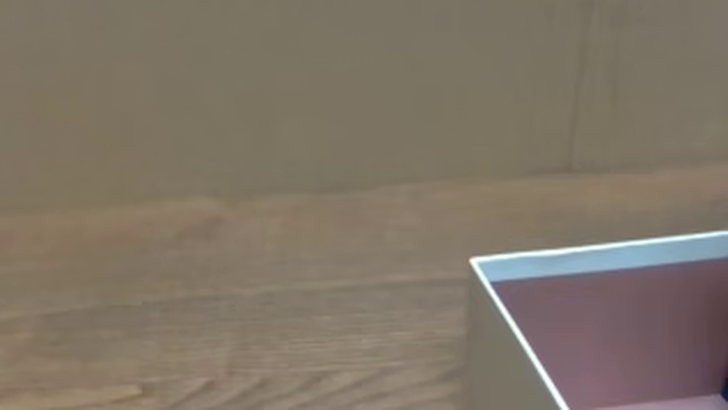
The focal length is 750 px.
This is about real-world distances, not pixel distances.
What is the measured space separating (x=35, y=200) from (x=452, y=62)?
345mm

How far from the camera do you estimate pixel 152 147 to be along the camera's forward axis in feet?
1.890

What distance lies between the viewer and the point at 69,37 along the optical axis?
53.4 centimetres

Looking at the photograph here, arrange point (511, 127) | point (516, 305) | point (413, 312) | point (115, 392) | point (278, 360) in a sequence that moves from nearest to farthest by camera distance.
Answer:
1. point (516, 305)
2. point (115, 392)
3. point (278, 360)
4. point (413, 312)
5. point (511, 127)

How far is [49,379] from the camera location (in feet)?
1.256

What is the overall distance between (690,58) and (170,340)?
1.464 feet

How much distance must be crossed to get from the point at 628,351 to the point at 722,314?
4.3 centimetres

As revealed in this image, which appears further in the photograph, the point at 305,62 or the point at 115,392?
the point at 305,62

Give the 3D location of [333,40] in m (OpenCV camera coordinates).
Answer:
(-0.024, -0.120, 0.561)

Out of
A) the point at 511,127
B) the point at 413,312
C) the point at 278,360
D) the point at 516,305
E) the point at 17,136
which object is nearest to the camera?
the point at 516,305

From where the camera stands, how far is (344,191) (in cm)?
60.5

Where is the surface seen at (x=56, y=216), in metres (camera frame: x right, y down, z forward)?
(-0.243, 0.008, 0.568)

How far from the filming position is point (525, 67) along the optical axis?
0.590 metres

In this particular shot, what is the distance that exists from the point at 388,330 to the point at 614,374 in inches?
4.98

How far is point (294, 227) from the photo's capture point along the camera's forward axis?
0.546 meters

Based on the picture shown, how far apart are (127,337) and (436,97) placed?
0.303 meters

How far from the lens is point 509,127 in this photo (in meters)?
0.609

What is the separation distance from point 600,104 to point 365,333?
11.89 inches

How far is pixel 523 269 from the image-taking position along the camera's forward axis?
314mm

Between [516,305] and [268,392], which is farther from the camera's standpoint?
[268,392]

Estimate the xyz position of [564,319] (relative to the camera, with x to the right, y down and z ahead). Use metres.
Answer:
(0.086, 0.050, 0.330)

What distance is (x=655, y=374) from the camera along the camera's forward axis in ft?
1.163

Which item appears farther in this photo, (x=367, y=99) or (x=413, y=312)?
(x=367, y=99)
